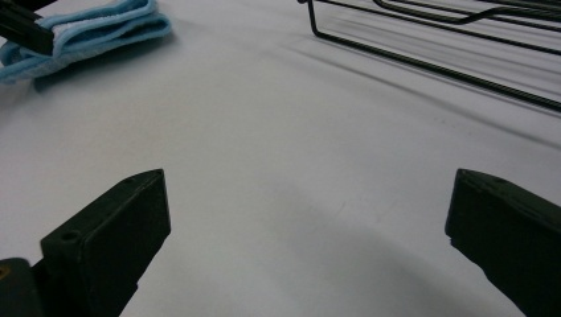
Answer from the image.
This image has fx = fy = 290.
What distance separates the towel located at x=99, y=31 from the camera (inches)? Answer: 10.7 inches
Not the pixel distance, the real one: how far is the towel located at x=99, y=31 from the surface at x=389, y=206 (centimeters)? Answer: 29.9 centimeters
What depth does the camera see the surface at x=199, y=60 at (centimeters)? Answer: 27.3 centimeters
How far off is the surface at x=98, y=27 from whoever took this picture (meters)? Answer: 0.268 meters
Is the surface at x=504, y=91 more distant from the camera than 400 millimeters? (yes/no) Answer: no
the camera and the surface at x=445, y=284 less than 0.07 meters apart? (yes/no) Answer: no
